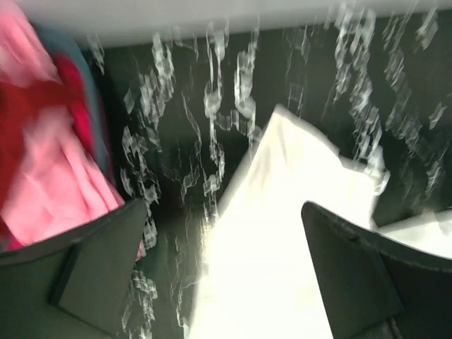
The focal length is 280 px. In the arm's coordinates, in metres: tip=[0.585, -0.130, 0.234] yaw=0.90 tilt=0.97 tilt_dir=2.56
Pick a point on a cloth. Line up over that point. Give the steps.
Cloth: pixel (57, 42)
Where the gripper would land: (243, 203)
Gap right in the image ≈ -0.209 m
Gap up in the image ≈ 0.179 m
Image right, in the arm's axes = (cos(yaw), sin(yaw)) = (cos(0.90), sin(0.90)) = (0.622, 0.783)
Image up, in the arm's axes = (-sin(yaw), cos(yaw)) = (-0.783, 0.622)
Move = gap right × image right + gap up × image up = -0.209 × (0.622, 0.783) + 0.179 × (-0.783, 0.622) = (-0.270, -0.052) m
Target = tip + move = (0.585, -0.130) + (-0.270, -0.052) = (0.315, -0.182) m
Distance to move = √((-0.270)² + (-0.052)²) = 0.275 m
Lined up to begin with (within 0.02 m)? 0.275 ≥ 0.02, so no
